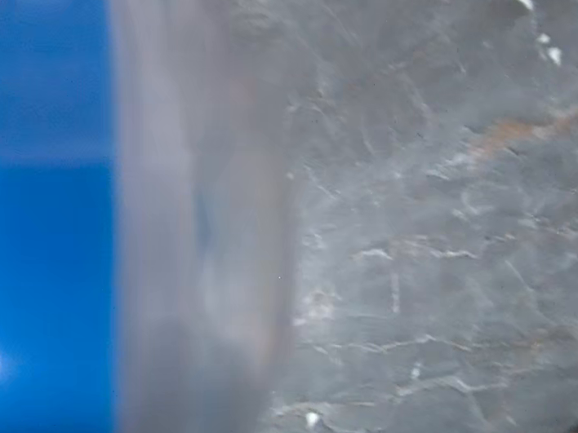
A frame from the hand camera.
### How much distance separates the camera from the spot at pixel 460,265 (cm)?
27.7 centimetres

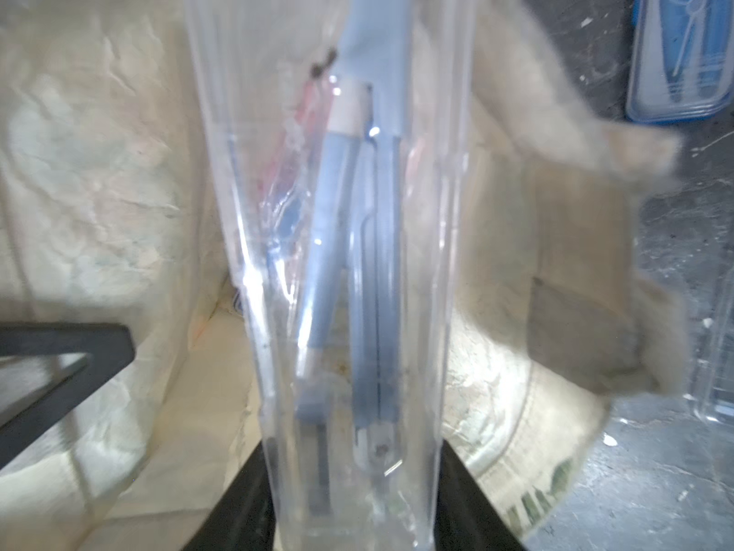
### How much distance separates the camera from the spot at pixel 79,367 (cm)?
11.6 centimetres

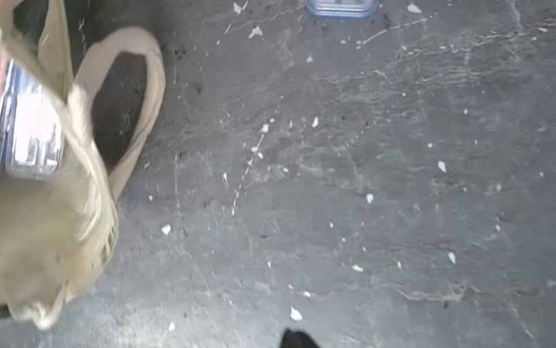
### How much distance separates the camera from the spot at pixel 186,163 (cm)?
37.8 centimetres

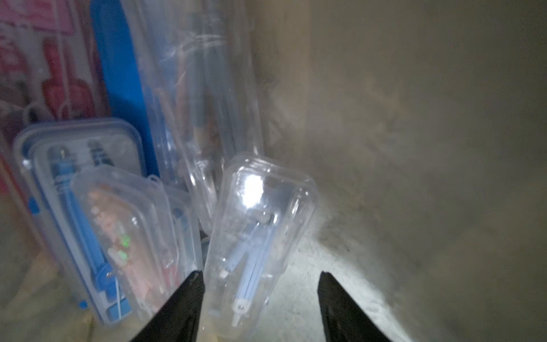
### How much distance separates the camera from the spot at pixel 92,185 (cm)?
11.0 centimetres

